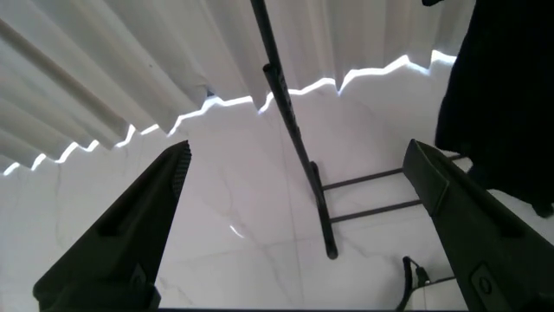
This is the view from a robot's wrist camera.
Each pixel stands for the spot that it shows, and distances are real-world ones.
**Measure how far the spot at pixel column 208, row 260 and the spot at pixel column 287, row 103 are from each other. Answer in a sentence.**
The Euclidean distance from the spot at pixel column 208, row 260 to the spot at pixel column 287, row 103 measures 81.1 centimeters.

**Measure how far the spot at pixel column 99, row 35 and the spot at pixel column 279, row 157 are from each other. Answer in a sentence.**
The Euclidean distance from the spot at pixel column 99, row 35 to the spot at pixel column 279, row 157 measures 87.1 centimeters.

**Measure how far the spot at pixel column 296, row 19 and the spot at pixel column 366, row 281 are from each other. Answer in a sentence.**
The Euclidean distance from the spot at pixel column 296, row 19 to the spot at pixel column 366, row 281 measures 101.1 centimeters.

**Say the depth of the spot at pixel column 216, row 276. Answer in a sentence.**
The estimated depth of the spot at pixel column 216, row 276 from the camera is 107.0 centimeters.

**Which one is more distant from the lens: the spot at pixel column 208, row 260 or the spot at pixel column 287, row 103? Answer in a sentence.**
When the spot at pixel column 208, row 260 and the spot at pixel column 287, row 103 are compared by camera distance, the farther is the spot at pixel column 208, row 260.

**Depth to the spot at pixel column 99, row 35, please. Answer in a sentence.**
The spot at pixel column 99, row 35 lies at roughly 109.0 centimeters from the camera.

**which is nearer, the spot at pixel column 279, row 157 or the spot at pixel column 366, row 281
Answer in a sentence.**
Weighing the spot at pixel column 279, row 157 against the spot at pixel column 366, row 281 for camera distance, the nearer is the spot at pixel column 366, row 281.

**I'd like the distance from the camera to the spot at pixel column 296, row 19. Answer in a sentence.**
The spot at pixel column 296, row 19 is at a depth of 112.4 centimeters.

